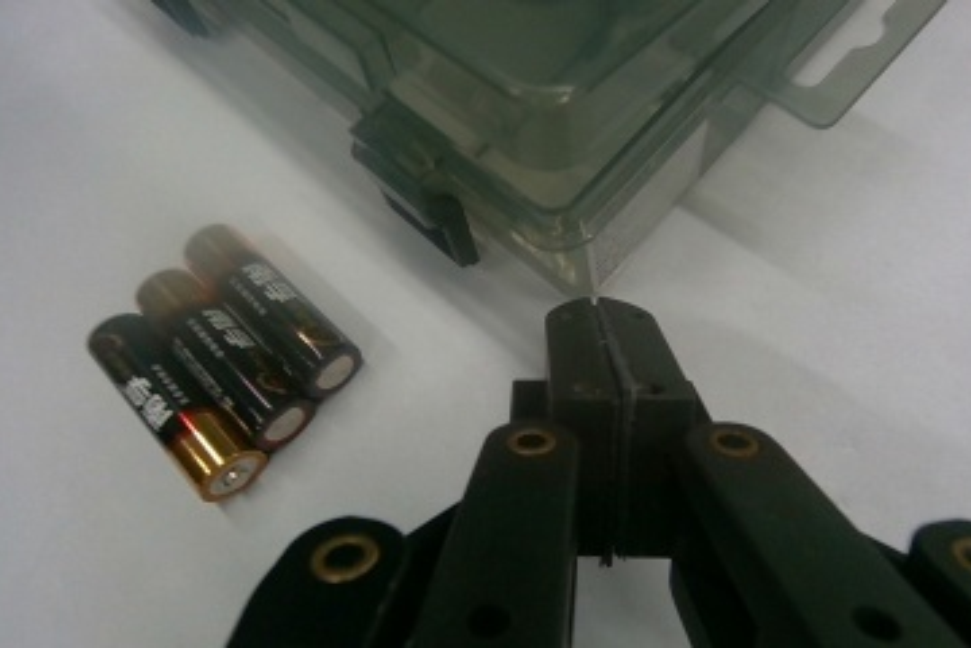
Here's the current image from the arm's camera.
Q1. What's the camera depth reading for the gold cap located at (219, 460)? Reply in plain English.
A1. Approximately 0.116 m.

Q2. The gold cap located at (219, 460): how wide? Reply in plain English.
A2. Something like 0.017 m.

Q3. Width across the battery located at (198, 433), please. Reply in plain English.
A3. It's about 0.012 m across.

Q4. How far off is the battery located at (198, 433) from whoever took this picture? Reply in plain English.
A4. Close to 0.118 m.

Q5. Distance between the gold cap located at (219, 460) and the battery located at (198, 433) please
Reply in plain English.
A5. Straight line: 0.008 m.

